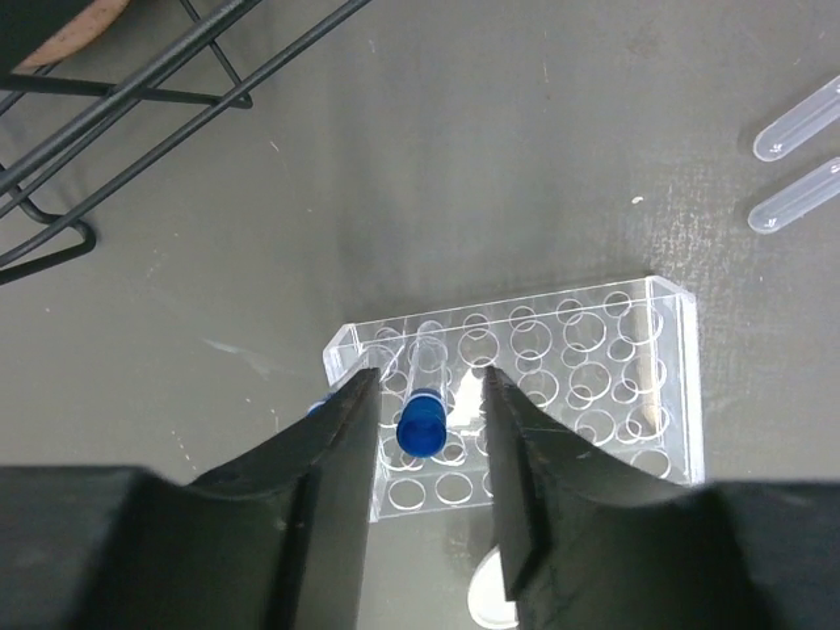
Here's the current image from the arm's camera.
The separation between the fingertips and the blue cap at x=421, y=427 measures 1.9 centimetres.
